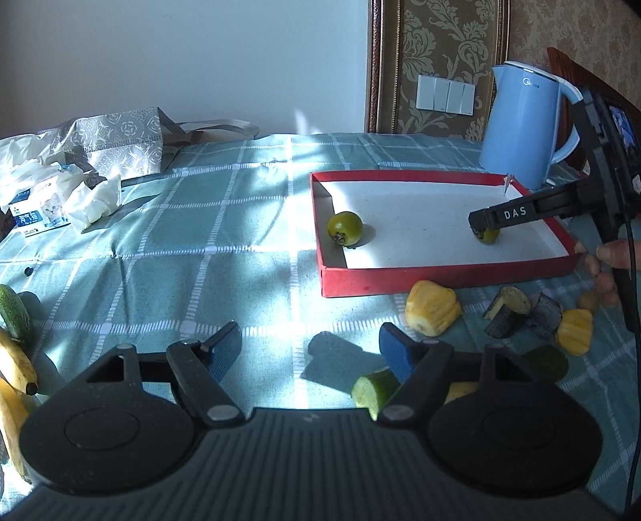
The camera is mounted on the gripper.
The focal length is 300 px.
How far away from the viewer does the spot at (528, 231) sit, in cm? Maybe 32.9 centimetres.
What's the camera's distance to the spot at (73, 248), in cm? About 30.9 centimetres.
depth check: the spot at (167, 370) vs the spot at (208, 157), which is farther the spot at (208, 157)
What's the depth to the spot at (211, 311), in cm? About 23.9 centimetres.
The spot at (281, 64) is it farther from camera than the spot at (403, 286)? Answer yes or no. Yes.
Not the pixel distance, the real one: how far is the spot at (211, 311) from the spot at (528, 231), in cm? It's about 39.9 centimetres.
